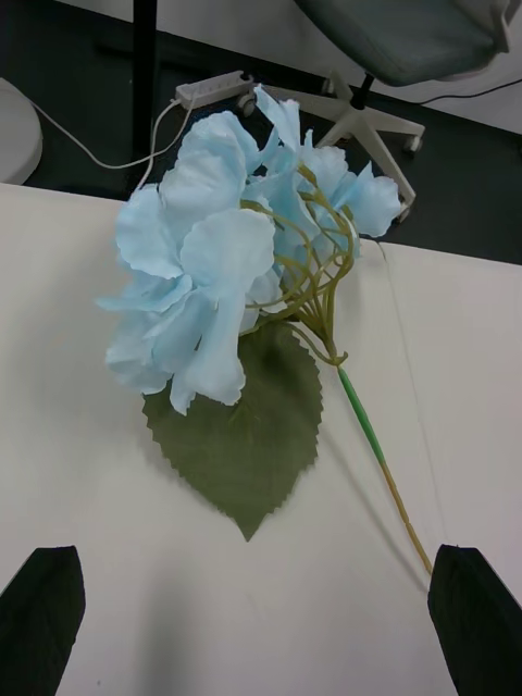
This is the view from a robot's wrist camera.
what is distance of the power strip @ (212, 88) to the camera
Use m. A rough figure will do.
1.41 meters.

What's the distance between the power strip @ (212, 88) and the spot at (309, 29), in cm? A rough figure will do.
42 centimeters.

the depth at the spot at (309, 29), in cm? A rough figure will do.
148 centimeters.

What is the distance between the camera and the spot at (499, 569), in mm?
196 millimeters.

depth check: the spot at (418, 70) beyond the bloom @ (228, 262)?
Yes.

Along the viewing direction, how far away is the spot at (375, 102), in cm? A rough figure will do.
168 centimeters.

